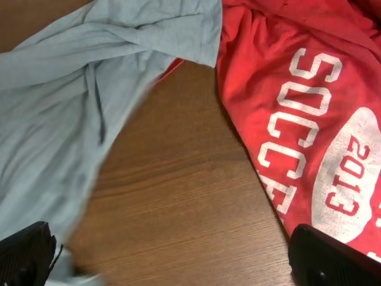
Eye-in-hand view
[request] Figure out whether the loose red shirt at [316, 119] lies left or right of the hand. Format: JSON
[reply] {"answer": "right"}
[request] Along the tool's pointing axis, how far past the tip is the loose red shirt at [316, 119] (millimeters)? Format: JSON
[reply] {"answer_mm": 179}
